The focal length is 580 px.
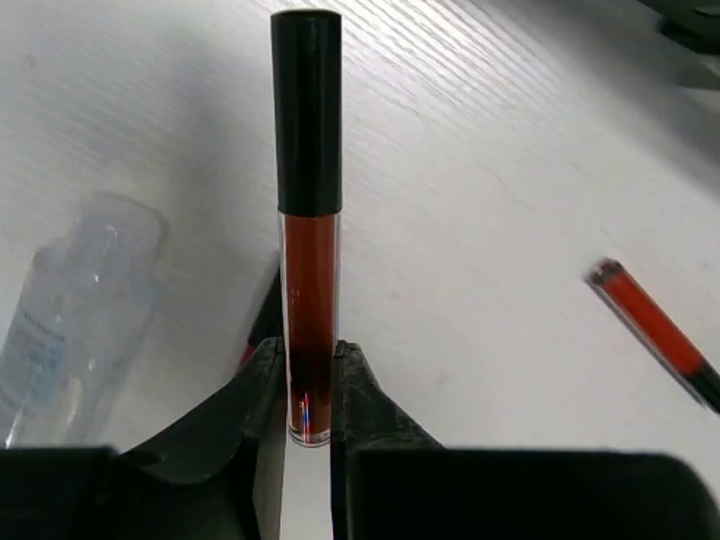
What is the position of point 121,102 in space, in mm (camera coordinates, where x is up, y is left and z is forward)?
(56, 80, 190)

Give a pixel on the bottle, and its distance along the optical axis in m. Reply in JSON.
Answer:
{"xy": [67, 321], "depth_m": 0.177}

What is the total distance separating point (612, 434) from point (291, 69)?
0.25 metres

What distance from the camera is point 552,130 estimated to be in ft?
0.71

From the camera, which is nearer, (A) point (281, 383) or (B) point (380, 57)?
(A) point (281, 383)

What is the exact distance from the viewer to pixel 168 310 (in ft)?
0.72

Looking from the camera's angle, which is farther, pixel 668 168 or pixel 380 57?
pixel 668 168

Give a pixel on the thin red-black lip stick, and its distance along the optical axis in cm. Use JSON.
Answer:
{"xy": [308, 226], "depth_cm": 11.9}

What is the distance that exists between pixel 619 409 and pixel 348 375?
8.17 inches

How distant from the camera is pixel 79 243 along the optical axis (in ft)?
0.58

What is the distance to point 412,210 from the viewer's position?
0.723 feet

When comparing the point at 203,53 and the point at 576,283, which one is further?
the point at 576,283

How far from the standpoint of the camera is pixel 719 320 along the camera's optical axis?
0.859 feet

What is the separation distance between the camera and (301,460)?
0.26 meters

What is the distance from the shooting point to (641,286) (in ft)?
0.82

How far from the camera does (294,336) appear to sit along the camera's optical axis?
0.14m

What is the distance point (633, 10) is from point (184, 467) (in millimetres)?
213

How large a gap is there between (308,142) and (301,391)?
0.208ft

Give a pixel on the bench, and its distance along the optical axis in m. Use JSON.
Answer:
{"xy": [535, 197], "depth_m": 0.226}

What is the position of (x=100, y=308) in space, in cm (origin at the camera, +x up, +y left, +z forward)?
(-1.2, 8.4, 18.0)
